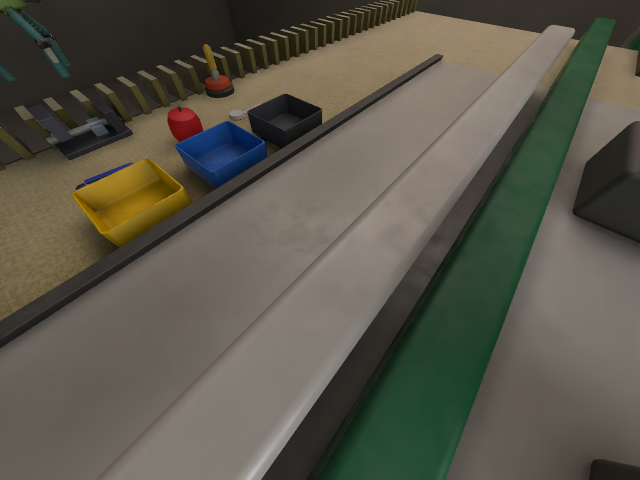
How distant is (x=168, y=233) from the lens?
0.330m

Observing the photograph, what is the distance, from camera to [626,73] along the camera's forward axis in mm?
800

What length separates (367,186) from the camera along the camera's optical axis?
0.403 meters

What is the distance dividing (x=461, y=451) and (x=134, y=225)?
1.592 feet

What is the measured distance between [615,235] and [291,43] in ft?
3.421

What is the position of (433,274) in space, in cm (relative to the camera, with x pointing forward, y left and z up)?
(30.5, -15.3, -4.7)

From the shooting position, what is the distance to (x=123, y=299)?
0.924ft

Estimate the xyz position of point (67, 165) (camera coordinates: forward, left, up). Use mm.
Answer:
(485, 543, 160)

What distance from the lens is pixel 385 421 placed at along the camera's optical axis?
0.566 feet

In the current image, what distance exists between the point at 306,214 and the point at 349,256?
0.680 ft

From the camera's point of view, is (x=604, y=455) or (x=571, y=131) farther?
(x=571, y=131)

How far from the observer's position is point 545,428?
214 millimetres

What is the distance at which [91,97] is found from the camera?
2.414 metres

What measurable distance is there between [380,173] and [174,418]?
1.382ft

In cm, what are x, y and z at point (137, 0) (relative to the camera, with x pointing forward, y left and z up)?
(246.2, 199.2, 261.5)

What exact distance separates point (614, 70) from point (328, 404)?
4.719ft

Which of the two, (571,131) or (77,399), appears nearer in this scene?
(77,399)

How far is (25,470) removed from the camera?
19.5 centimetres

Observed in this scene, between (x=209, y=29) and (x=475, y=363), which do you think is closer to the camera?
(x=475, y=363)

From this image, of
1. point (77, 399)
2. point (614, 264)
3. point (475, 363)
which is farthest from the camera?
point (614, 264)

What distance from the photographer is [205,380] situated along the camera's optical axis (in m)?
0.124

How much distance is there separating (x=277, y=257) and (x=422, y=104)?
56.1 centimetres

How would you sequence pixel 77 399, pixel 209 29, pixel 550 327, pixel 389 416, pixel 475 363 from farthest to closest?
1. pixel 209 29
2. pixel 550 327
3. pixel 77 399
4. pixel 475 363
5. pixel 389 416
